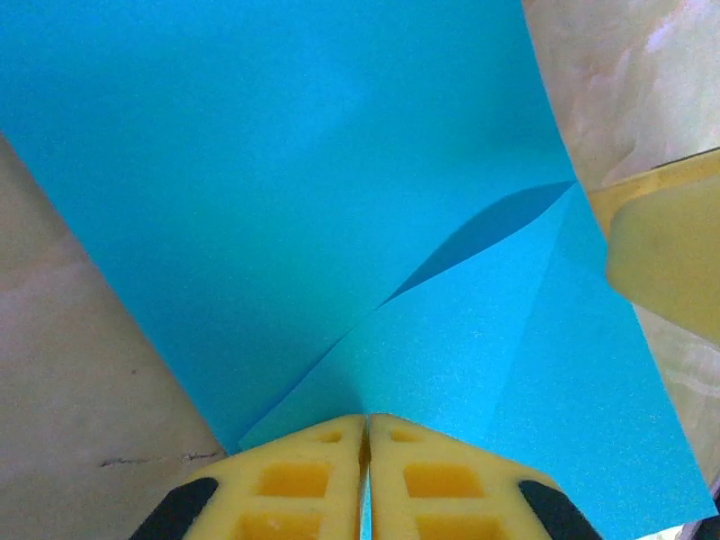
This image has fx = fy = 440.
What direction, left or right, puts the gripper in line with the paper at (261, 165)? Reply in plain English. Left, that's it.
